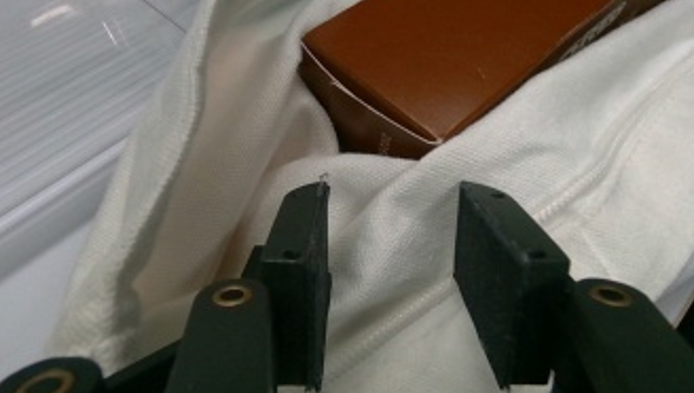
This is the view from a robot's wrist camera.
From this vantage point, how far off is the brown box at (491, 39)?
Around 5.6 in
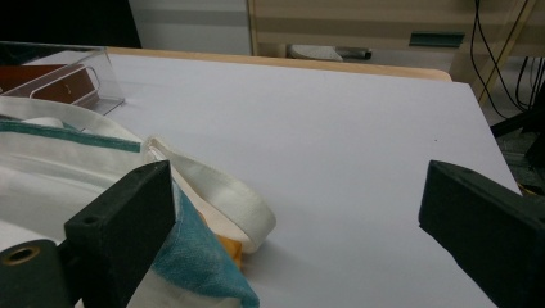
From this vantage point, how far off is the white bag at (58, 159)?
Around 8.6 in
